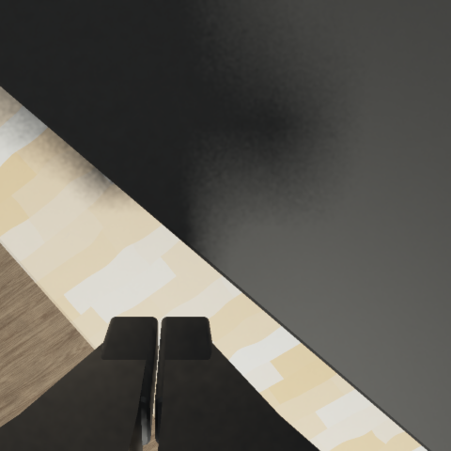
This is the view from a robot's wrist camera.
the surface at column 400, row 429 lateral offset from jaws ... 81 millimeters right
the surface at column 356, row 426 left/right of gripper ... right
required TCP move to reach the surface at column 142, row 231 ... 7 millimeters left, 11 millimeters up, 42 millimeters forward
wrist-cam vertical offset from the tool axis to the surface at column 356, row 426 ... 59 millimeters down
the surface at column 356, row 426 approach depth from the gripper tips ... 41 millimeters
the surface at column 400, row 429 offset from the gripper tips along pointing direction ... 41 millimeters
